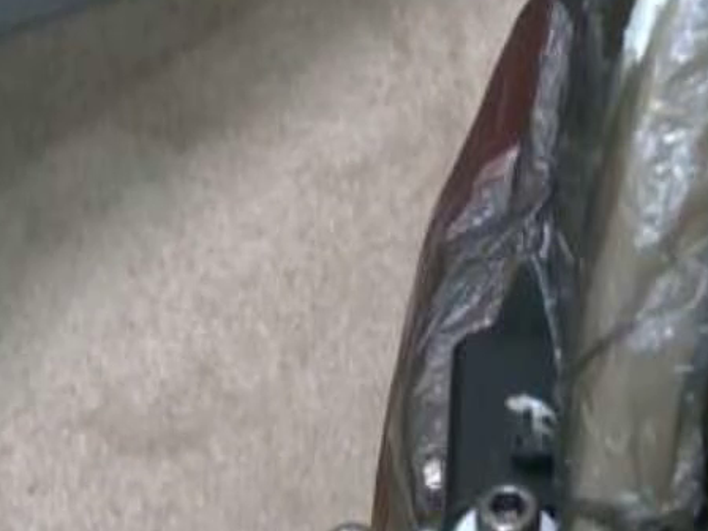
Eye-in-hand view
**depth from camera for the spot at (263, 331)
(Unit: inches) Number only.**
16.9

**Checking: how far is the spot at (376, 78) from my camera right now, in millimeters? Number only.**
521

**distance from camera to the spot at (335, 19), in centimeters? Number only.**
55.1

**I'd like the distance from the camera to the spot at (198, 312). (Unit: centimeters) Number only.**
43.7

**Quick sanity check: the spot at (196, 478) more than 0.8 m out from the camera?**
no

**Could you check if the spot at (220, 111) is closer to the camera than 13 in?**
no

